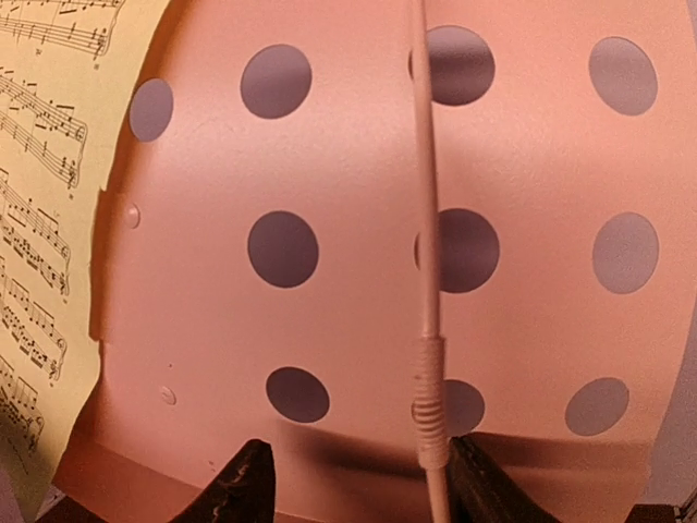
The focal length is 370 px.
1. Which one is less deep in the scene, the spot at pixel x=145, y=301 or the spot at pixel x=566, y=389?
spot at pixel x=566, y=389
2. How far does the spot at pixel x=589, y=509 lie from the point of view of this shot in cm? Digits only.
8.6
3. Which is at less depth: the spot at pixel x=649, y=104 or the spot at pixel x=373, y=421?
spot at pixel x=649, y=104
